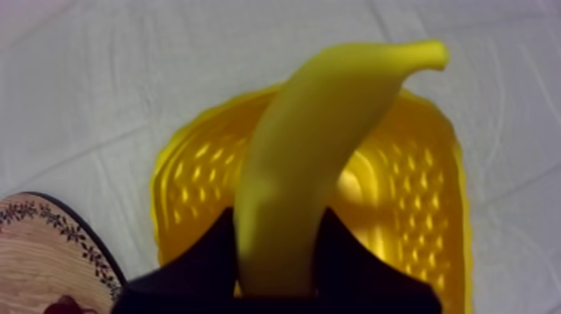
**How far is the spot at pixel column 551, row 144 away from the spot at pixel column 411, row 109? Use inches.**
Looks like 9.2 in.

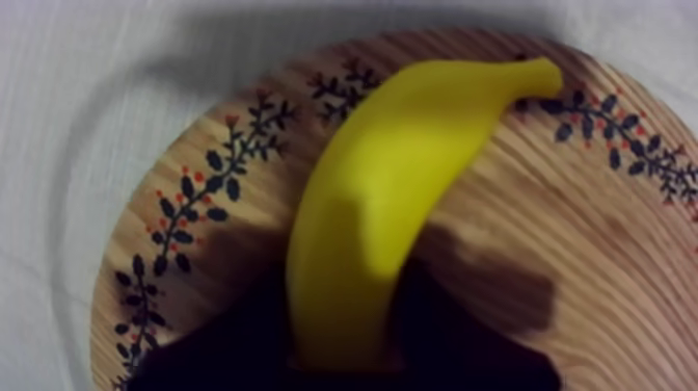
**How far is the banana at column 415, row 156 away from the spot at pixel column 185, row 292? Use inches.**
Looks like 3.8 in.

